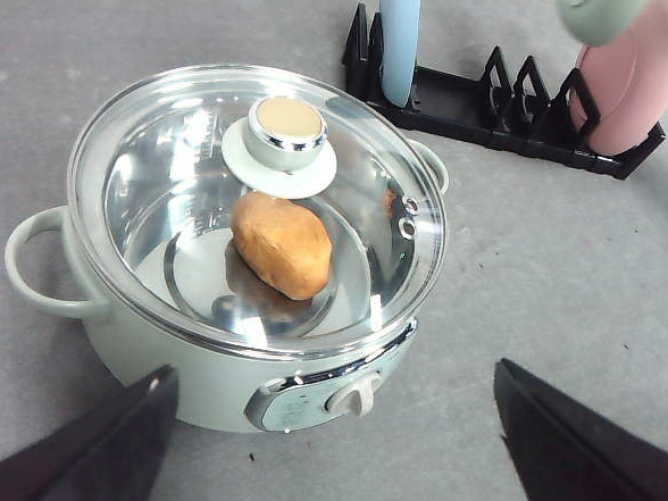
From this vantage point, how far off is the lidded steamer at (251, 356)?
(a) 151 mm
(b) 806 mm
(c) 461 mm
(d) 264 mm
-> d
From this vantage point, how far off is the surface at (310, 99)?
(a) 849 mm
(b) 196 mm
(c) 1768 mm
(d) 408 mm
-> d
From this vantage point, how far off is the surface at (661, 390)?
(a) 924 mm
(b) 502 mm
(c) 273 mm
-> b
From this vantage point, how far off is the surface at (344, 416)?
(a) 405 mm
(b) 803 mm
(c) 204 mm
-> a
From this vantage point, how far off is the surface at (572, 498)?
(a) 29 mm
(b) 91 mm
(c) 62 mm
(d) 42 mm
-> b
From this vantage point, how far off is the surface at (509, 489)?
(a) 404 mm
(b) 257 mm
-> a
